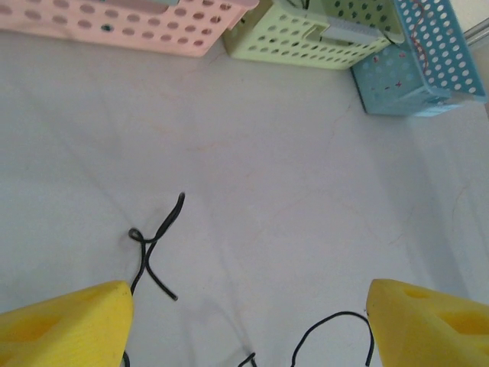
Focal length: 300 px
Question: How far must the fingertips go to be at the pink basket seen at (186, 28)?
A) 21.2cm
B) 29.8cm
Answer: A

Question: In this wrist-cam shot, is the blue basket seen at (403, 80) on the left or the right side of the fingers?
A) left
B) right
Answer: B

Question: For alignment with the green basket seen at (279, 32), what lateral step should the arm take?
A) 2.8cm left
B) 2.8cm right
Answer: B

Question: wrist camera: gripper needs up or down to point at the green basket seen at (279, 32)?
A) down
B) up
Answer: B

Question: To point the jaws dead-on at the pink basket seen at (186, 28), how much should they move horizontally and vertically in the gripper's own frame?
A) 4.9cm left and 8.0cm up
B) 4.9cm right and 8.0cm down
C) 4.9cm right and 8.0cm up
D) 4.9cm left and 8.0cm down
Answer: A

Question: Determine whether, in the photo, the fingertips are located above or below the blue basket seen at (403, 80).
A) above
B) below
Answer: B

